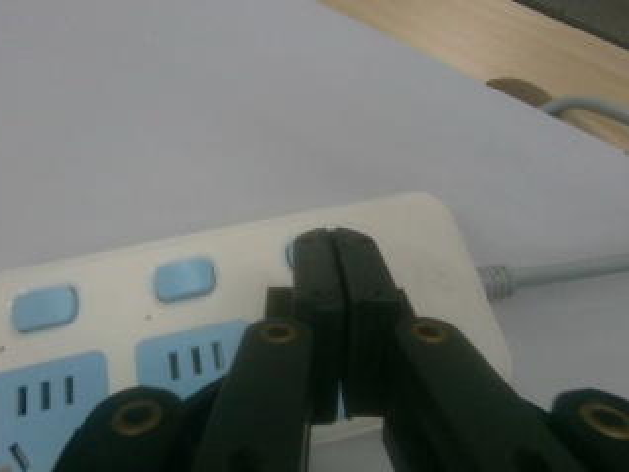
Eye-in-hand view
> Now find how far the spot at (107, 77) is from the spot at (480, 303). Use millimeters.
approximately 192 mm
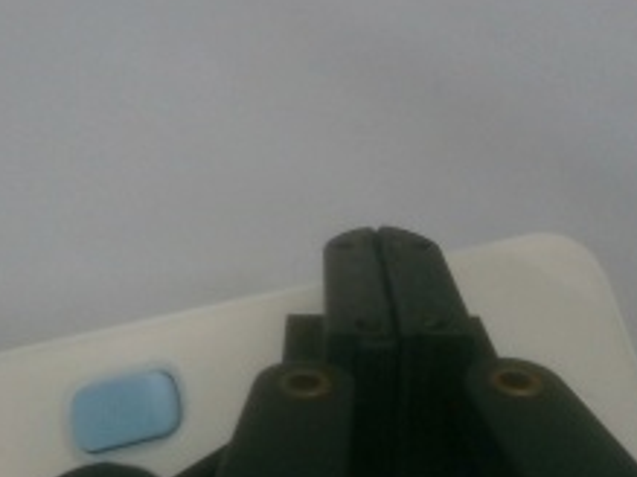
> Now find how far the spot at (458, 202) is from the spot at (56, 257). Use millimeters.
approximately 99 mm
